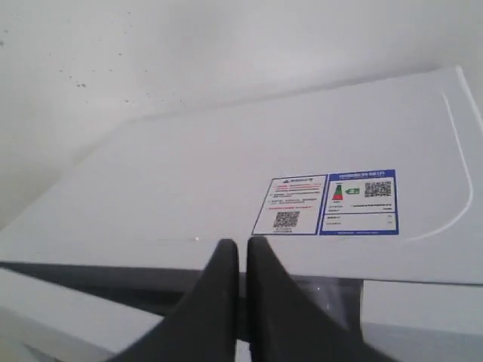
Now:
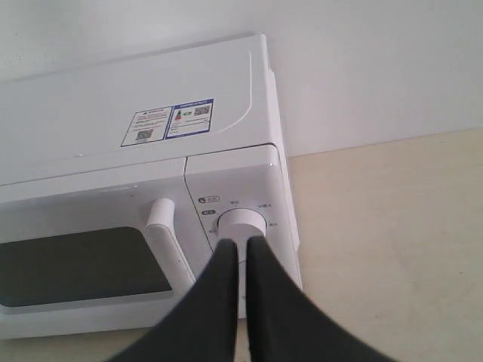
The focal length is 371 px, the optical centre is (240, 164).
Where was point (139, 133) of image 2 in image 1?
[279, 215]
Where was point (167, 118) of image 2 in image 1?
[319, 194]
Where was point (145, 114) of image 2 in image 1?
[286, 183]
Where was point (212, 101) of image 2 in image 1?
[393, 174]
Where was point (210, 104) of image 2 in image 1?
[390, 179]
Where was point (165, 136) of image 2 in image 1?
[320, 229]
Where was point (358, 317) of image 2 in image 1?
out of view
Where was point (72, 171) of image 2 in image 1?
[183, 265]
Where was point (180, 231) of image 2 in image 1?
out of view
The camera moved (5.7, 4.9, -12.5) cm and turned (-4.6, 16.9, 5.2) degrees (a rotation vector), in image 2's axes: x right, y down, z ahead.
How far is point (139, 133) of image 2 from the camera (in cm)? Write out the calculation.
Same point in image 1: (279, 215)
Lens distortion: small
With the camera's turn undone = (279, 215) rotated by (4.6, -16.9, -5.2) degrees = (172, 186)
Disparity in y = 186 - 133 = 53 px
Pixels from centre = 186 - 164 = 22 px
Depth = (focal length * move down - pixels from centre * move ahead) / disparity = (371 * 4.9 - 22 * (-12.5)) / 53 = (1817.9 - (-275)) / 53 = 2092.9 / 53 = 39.5 cm
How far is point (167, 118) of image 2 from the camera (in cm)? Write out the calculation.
Same point in image 1: (319, 194)
Lens distortion: small
With the camera's turn undone = (319, 194) rotated by (4.6, -16.9, -5.2) degrees = (209, 162)
Disparity in y = 162 - 118 = 44 px
Pixels from centre = 162 - 164 = -2 px
Depth = (focal length * move down - pixels from centre * move ahead) / disparity = (371 * 4.9 - (-2) * (-12.5)) / 44 = (1817.9 - 25) / 44 = 1792.9 / 44 = 40.7 cm
